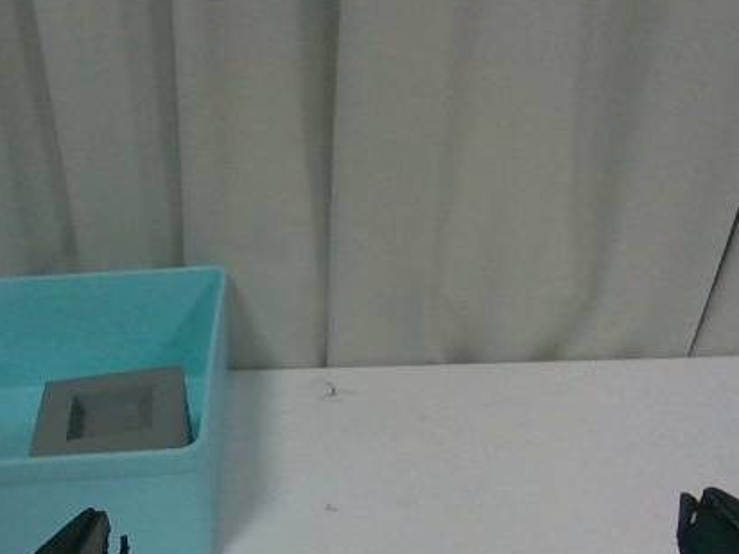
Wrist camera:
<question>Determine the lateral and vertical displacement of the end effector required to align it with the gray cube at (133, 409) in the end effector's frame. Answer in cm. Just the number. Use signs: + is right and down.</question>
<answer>-12, 19</answer>
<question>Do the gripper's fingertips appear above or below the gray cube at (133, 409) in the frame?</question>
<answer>below</answer>
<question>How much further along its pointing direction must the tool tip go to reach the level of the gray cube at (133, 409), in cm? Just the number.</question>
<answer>30</answer>
